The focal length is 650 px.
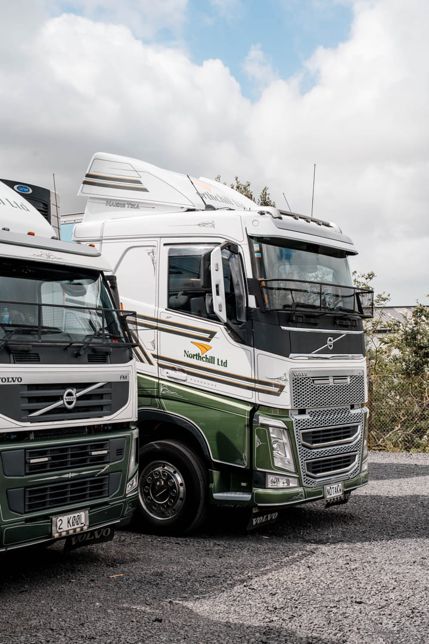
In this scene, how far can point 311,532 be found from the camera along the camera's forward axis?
7371 millimetres

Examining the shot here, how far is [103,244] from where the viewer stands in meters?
7.74

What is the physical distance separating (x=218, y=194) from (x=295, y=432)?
3.19 meters

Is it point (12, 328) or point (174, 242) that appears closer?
point (12, 328)

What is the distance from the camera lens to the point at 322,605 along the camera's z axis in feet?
16.1

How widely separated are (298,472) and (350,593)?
5.33 feet

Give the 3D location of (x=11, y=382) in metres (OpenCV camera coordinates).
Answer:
(-1.50, 0.45, 4.84)

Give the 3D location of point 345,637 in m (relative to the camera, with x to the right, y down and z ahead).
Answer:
(0.86, 2.09, 4.33)

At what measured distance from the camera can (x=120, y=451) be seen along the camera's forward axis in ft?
18.7

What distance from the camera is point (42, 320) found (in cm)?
528

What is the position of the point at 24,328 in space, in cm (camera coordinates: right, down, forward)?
(-150, 5, 517)

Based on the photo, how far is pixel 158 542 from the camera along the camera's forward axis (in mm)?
6766

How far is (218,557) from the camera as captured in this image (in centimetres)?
624

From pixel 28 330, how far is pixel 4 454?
0.99m

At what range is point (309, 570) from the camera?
5.82 m

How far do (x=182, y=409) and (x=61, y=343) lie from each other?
2.04m

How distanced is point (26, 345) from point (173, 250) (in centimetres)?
255

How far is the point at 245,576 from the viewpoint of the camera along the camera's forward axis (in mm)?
5641

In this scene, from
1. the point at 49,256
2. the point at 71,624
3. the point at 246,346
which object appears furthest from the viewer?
the point at 246,346

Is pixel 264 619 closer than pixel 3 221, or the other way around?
pixel 264 619

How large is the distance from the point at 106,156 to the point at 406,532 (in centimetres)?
568

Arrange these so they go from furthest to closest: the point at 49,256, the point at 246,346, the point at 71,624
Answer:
the point at 246,346 → the point at 49,256 → the point at 71,624
